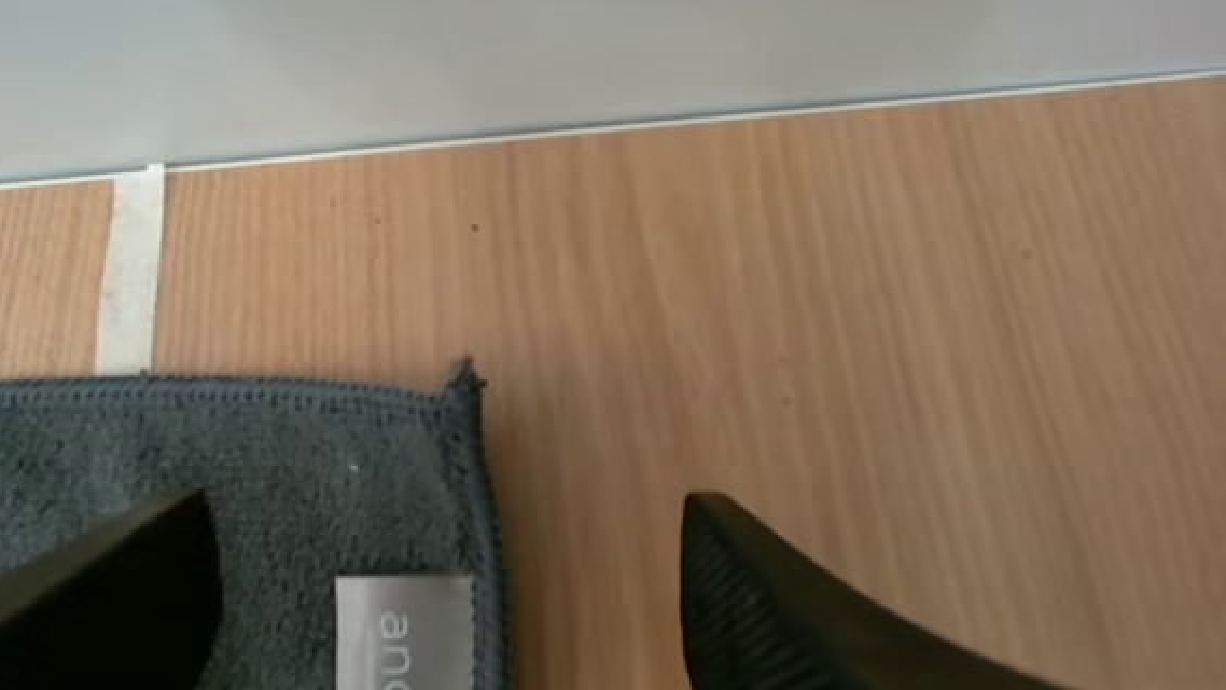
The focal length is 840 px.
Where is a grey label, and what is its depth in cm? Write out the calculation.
Location: (408, 673)
Endpoints: (337, 673), (475, 673)
Size in pixels = 475 − 337 = 138 px
True size ≈ 2.4 cm
Depth = focal length × true size / size in pixels = 840 × 2.4 / 138 = 14.6 cm
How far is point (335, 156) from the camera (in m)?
0.171
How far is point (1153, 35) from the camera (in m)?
0.148
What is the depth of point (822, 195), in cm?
15.9
